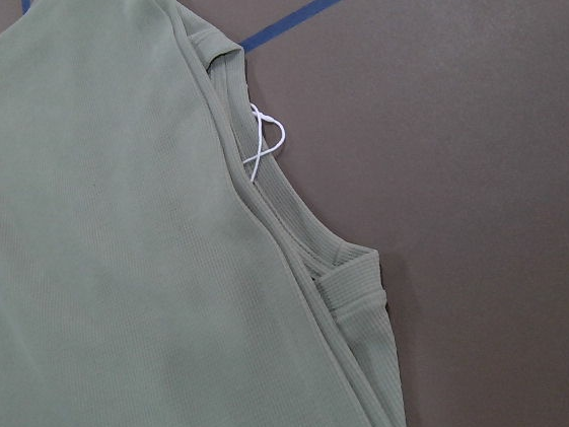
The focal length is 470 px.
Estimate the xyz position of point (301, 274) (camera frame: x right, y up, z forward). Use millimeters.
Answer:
(9, -32, 247)

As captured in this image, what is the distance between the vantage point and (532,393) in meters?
0.199

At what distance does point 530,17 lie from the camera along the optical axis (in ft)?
0.780

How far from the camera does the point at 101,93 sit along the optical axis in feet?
1.123

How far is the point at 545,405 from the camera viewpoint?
0.644ft

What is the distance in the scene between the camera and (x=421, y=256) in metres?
0.230

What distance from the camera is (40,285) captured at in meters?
0.321

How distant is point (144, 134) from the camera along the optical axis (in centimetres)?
31.7

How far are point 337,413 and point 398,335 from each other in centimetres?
4.7

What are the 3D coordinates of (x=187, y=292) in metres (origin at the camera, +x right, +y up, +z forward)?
(-0.057, -0.046, 0.274)

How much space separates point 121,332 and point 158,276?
41mm

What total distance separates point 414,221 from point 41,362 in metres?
0.252

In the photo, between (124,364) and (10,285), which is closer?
(124,364)

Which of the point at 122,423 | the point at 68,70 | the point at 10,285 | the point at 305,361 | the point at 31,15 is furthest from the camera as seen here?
the point at 31,15

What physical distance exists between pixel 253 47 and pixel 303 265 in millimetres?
148

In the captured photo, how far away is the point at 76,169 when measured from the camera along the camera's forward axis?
1.099 ft

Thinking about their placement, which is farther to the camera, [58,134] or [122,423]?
[58,134]

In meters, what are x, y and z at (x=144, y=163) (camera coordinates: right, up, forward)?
(-0.094, 0.033, 0.311)

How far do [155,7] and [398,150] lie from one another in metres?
0.214

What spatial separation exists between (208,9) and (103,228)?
16.7 centimetres

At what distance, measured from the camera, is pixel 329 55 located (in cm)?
27.8

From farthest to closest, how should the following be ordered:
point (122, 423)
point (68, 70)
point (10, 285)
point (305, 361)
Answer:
1. point (68, 70)
2. point (10, 285)
3. point (122, 423)
4. point (305, 361)

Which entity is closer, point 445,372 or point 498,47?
point 445,372
